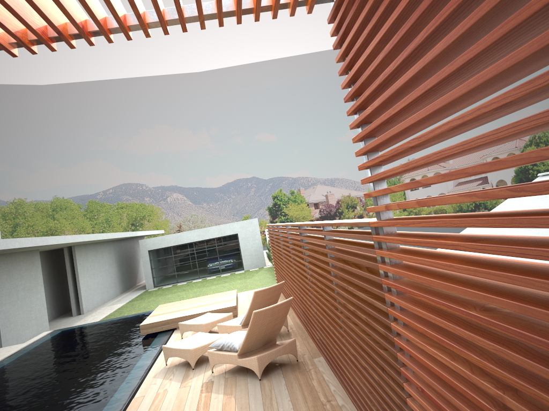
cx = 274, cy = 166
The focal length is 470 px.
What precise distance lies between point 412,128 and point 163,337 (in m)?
8.43

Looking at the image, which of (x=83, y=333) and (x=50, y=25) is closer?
(x=50, y=25)

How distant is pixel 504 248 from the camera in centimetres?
142

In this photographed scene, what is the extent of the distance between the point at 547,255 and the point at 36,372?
9.26 meters

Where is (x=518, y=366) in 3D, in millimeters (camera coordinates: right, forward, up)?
(817, 1585, -674)

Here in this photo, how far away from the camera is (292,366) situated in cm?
597

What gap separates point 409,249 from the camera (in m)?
2.52

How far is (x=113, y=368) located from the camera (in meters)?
7.56

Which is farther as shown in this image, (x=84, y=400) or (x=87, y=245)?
(x=87, y=245)

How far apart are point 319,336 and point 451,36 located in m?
5.31

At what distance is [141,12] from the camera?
2615 mm

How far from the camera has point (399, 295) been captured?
8.70 feet

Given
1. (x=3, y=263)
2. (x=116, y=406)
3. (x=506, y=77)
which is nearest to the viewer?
(x=506, y=77)

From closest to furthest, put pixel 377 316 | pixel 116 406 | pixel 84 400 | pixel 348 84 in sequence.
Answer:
pixel 348 84 < pixel 377 316 < pixel 116 406 < pixel 84 400

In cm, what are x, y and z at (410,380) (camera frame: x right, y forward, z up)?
(74, 258, -117)

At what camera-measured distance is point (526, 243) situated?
4.57ft

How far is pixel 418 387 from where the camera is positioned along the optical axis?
2468 millimetres

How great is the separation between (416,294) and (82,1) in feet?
7.06

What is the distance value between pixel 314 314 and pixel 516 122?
5.36 m

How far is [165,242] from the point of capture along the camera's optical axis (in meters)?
26.8

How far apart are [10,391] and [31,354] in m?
2.99

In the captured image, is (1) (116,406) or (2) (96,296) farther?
(2) (96,296)

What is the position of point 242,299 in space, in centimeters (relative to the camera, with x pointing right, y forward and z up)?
(-82, 1203, -341)
